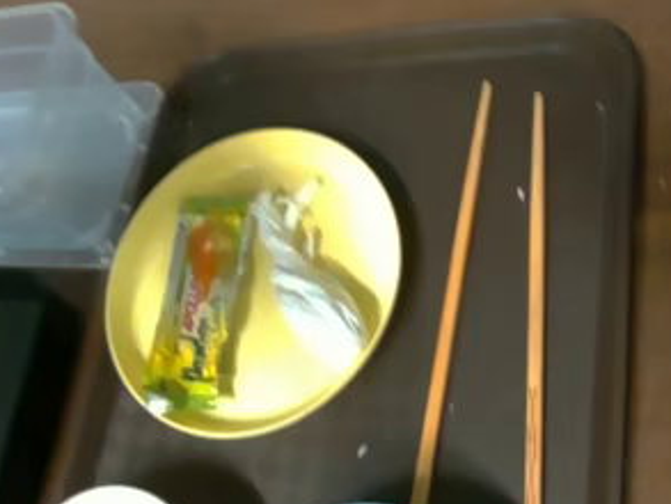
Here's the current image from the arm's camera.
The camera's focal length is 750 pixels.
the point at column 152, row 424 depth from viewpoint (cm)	43
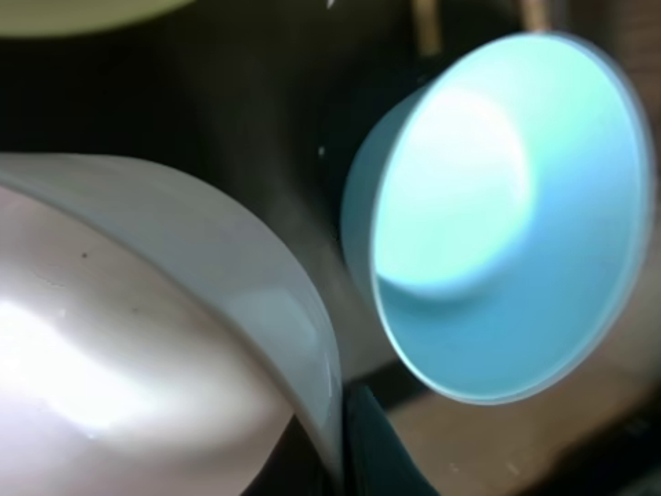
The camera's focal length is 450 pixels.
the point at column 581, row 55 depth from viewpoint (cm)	14
